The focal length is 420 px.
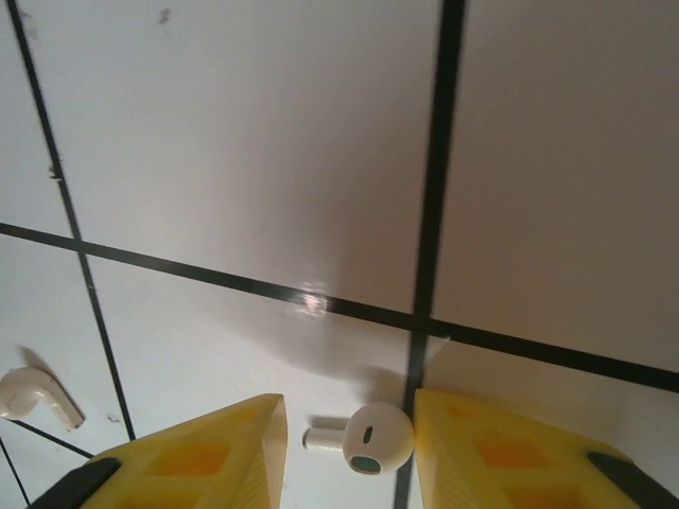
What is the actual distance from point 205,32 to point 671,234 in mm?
87

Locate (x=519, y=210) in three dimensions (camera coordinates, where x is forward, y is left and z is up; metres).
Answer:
(0.069, -0.030, 0.008)

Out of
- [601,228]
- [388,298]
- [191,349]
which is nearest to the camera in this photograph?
[601,228]

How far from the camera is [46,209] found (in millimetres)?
120

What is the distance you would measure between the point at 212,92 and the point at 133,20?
0.88 inches

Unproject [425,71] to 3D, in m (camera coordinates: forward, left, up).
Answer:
(0.067, -0.014, 0.030)

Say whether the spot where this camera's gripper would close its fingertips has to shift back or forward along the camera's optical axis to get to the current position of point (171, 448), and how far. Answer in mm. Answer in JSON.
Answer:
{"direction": "back", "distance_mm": 24}

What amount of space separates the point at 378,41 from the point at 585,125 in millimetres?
34

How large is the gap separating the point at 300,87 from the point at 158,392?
0.351 feet

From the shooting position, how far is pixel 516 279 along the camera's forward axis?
0.074 metres

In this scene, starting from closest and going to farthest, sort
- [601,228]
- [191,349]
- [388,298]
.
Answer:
[601,228]
[388,298]
[191,349]

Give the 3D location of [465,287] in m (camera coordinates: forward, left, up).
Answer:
(0.078, -0.024, -0.005)

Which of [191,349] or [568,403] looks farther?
[191,349]

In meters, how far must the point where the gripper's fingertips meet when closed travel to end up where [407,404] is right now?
0.014

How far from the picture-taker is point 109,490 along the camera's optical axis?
0.057 metres

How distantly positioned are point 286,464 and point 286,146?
9.1 cm

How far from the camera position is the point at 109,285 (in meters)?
0.122

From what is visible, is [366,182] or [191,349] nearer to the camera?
[366,182]

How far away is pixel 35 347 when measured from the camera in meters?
0.155

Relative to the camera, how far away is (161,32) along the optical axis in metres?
0.083

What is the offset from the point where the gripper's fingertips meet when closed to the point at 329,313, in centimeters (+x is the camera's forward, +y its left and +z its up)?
(0.0, 0.4, 2.2)

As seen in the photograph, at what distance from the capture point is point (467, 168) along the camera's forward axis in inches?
2.76

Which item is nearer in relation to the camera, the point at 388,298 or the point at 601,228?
the point at 601,228

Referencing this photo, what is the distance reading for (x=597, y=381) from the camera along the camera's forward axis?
7.5cm

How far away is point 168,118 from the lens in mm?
90

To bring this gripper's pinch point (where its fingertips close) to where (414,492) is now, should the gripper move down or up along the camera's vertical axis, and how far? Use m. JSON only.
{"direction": "down", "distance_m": 0.025}
